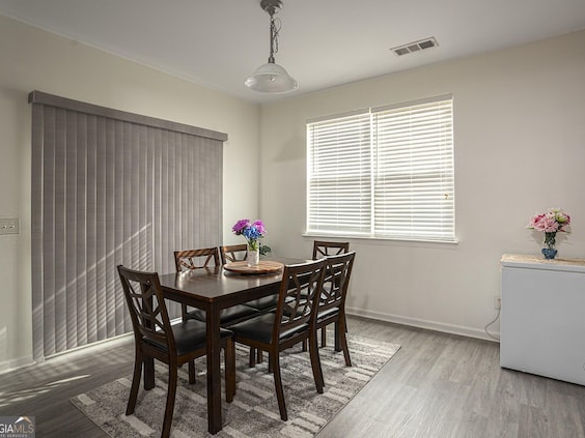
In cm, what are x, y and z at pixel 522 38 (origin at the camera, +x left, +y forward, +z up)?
(-200, 296, 157)

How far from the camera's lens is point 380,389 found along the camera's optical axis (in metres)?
2.38

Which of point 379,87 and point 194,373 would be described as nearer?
point 194,373

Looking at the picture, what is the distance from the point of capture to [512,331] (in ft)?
8.62

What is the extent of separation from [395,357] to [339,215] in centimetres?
185

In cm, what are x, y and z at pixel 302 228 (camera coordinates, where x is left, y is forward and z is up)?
(-13, 458, -12)

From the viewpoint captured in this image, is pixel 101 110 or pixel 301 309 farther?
pixel 101 110

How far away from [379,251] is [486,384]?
1.73 meters

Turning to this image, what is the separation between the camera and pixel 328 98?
429cm

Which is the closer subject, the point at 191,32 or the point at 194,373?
the point at 194,373

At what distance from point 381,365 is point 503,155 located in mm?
2188

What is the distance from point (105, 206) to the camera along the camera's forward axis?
3236 millimetres

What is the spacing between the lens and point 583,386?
7.79ft

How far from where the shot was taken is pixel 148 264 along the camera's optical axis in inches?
141

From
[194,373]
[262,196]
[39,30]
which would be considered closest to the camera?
[194,373]

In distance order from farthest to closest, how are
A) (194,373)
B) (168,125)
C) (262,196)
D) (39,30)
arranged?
(262,196) > (168,125) > (39,30) > (194,373)

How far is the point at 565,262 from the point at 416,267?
1.34m

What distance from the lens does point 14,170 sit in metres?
2.73

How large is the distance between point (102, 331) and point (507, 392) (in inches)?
131

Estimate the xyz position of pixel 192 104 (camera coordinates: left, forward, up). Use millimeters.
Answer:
(1149, 4029, 1324)

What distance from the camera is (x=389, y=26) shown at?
9.20 ft

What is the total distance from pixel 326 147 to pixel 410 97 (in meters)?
1.16

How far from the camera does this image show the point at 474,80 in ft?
10.9
